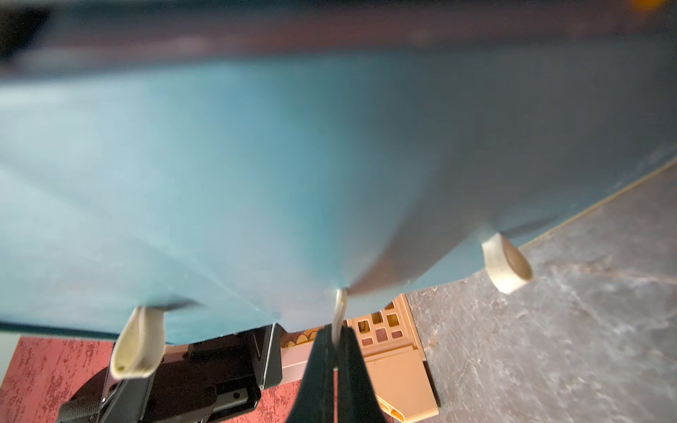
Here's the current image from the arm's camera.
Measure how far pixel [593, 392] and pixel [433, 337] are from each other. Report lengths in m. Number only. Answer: 0.169
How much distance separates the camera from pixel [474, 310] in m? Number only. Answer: 0.195
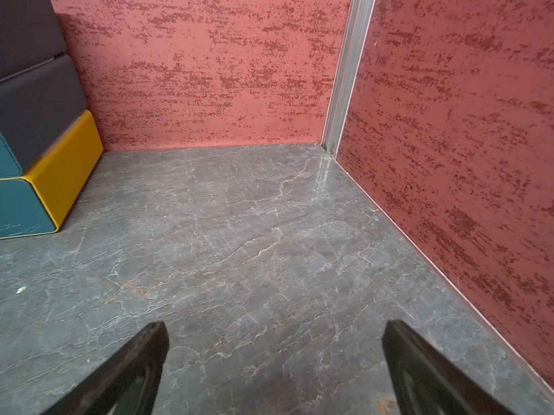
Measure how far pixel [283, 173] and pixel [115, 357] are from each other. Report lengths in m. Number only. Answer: 0.384
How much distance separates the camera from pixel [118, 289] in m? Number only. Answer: 0.234
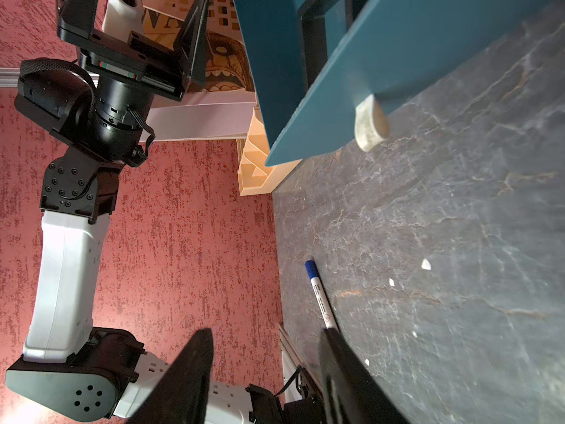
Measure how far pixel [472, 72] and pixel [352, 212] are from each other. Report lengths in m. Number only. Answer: 0.169
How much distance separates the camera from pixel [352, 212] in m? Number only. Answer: 0.304
